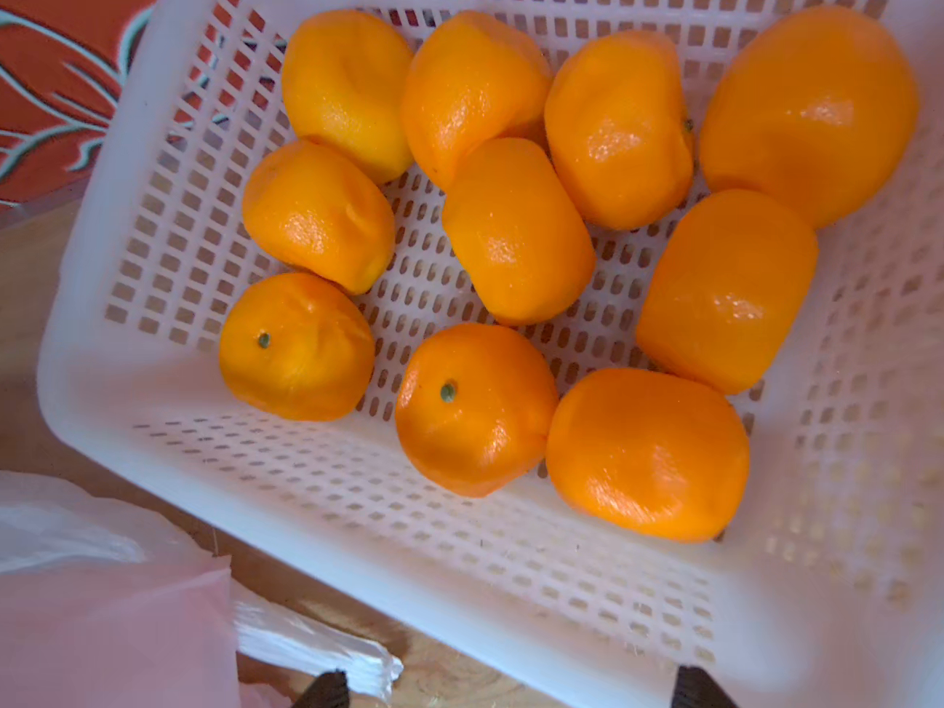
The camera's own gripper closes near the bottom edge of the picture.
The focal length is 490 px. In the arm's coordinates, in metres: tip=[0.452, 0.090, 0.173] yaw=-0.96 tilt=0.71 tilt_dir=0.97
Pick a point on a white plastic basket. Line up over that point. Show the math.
White plastic basket: pixel (855, 591)
Going straight down, the gripper lands at: (566, 639)
Offset right in the picture ≈ 0.082 m
Offset up in the picture ≈ 0.014 m
Picture right, in the arm's axes = (cos(yaw), sin(yaw)) = (cos(-0.96), sin(-0.96)) = (0.574, -0.819)
Picture up, in the arm's axes = (-sin(yaw), cos(yaw)) = (0.819, 0.574)
Move = offset right × picture right + offset up × picture up = 0.082 × (0.574, -0.819) + 0.014 × (0.819, 0.574) = (0.059, -0.059) m
New position = tip + move = (0.452, 0.090) + (0.059, -0.059) = (0.511, 0.031) m
Distance to move = √(0.059² + (-0.059)²) = 0.083 m
Lined up already (within 0.02 m)? 0.083 ≥ 0.02, so no
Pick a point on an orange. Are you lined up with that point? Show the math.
Orange: pixel (816, 103)
Going straight down, the gripper lands at: (566, 639)
Offset right in the picture ≈ 0.086 m
Offset up in the picture ≈ 0.167 m
Picture right, in the arm's axes = (cos(yaw), sin(yaw)) = (cos(-0.96), sin(-0.96)) = (0.574, -0.819)
Picture up, in the arm's axes = (-sin(yaw), cos(yaw)) = (0.819, 0.574)
Move = offset right × picture right + offset up × picture up = 0.086 × (0.574, -0.819) + 0.167 × (0.819, 0.574) = (0.186, 0.025) m
New position = tip + move = (0.452, 0.090) + (0.186, 0.025) = (0.638, 0.115) m
Distance to move = √(0.186² + 0.025²) = 0.188 m
Lined up (within 0.02 m)? 0.188 ≥ 0.02, so no
